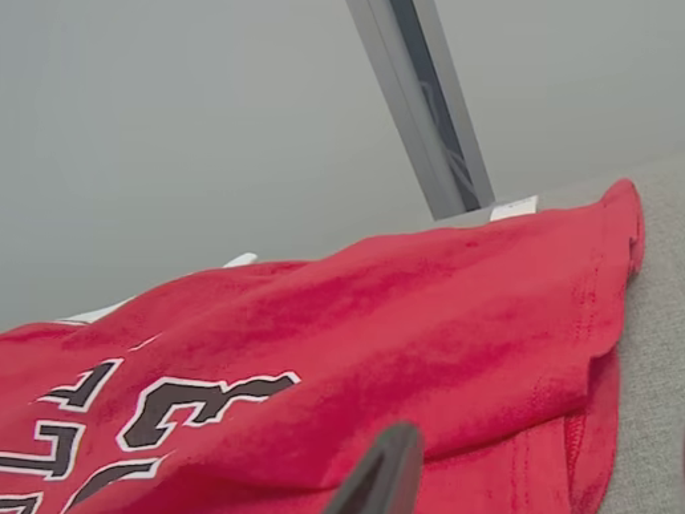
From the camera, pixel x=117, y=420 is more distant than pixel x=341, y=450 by 0.083 meters.
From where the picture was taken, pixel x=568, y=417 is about 0.192 meters away.
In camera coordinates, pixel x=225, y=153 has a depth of 0.707 meters.
